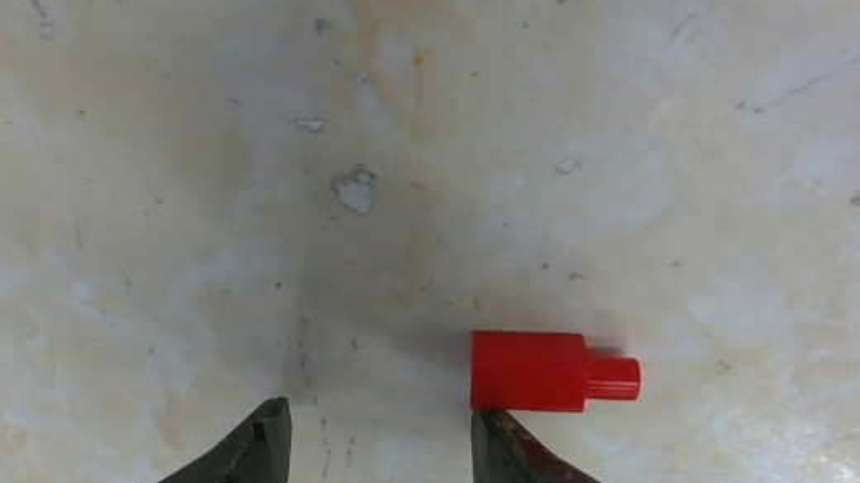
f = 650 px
1. Width of the short red cap seen at <520, 369> greater than 1.4 in?
Options: Yes | No
No
2. So how long's the short red cap seen at <520, 369>?
Options: 0.7 in | 1.4 in
1.4 in
